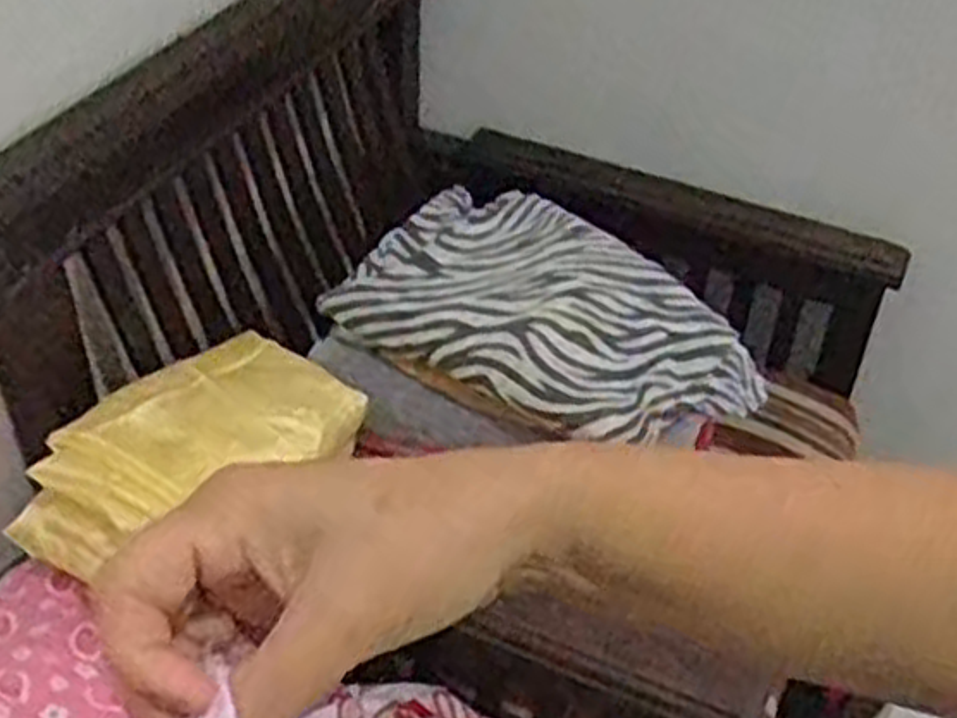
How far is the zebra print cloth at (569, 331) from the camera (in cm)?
103.0
